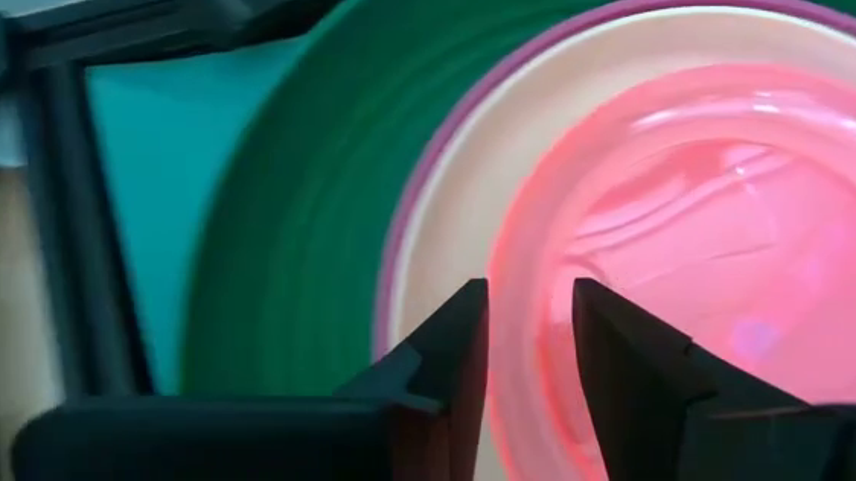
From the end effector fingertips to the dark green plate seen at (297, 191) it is 3.3 inches.
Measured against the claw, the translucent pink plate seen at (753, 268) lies right.
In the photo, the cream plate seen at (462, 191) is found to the left of the gripper.
